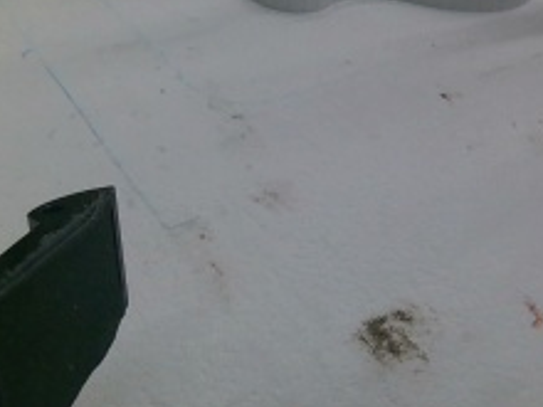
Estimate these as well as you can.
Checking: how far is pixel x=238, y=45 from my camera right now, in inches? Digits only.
12.0
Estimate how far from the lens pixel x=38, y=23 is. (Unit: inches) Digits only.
11.9
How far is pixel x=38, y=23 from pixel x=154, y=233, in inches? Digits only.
6.8
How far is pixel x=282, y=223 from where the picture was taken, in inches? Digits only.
8.2
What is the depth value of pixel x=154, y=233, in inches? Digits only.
7.9
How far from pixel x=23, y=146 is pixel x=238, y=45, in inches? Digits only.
5.2
